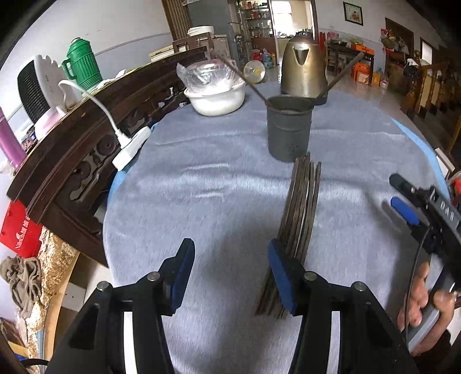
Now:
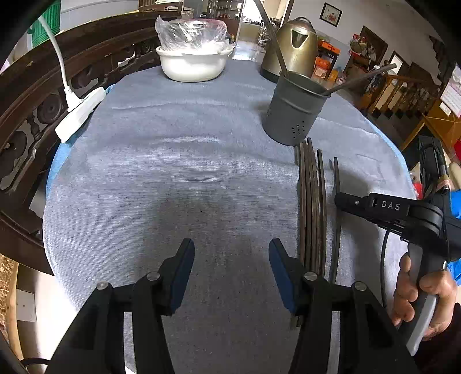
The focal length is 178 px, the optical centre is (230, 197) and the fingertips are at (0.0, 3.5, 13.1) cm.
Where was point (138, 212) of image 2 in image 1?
[166, 218]
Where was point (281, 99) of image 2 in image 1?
[272, 123]
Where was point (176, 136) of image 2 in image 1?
[198, 164]
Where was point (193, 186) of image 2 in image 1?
[203, 200]
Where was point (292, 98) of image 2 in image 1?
[278, 121]
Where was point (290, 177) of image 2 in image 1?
[280, 189]
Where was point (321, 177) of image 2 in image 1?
[315, 187]
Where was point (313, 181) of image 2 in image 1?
[301, 191]
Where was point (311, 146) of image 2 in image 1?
[308, 160]
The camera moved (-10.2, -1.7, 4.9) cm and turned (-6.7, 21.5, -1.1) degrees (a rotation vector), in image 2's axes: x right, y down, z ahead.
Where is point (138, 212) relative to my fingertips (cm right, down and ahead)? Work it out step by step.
Match in image 1: (166, 218)
Lens distortion: large, but it mostly cancels out here
Corrected for the turn = (166, 218) rotated by (6.7, -21.5, 1.1) degrees = (74, 197)
Parallax in x = 74 - 138 = -64 px
Pixels from centre = 74 - 230 = -156 px
Depth = (focal length × move right - pixels from centre × move ahead) / parallax = (178 × (-10.2) - (-156) × 4.9) / (-64) = (-1815.6 - (-764.4)) / (-64) = -1051.2 / (-64) = 16.4 cm
Right of the camera ≈ -9.4 cm
Down from the camera ≈ 1.5 cm
Offset = (right, down, depth) - fingertips = (-9.4, 1.5, 16.4) - (0.0, 3.5, 13.1) = (-9.4, -2.0, 3.3) cm
Between the fingers? no
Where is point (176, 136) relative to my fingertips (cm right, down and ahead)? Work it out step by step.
Match in image 1: (198, 164)
Lens distortion: small
Corrected for the turn = (198, 164) rotated by (6.7, -21.5, 1.1) degrees = (119, 133)
Parallax in x = 119 - 176 = -57 px
Pixels from centre = 119 - 230 = -111 px
Depth = (focal length × move right - pixels from centre × move ahead) / parallax = (178 × (-10.2) - (-111) × 4.9) / (-57) = (-1815.6 - (-543.9)) / (-57) = -1271.7 / (-57) = 22.3 cm
Right of the camera ≈ -7.2 cm
Down from the camera ≈ -8.3 cm
Offset = (right, down, depth) - fingertips = (-7.2, -8.3, 22.3) - (0.0, 3.5, 13.1) = (-7.2, -11.8, 9.2) cm
Between the fingers? no
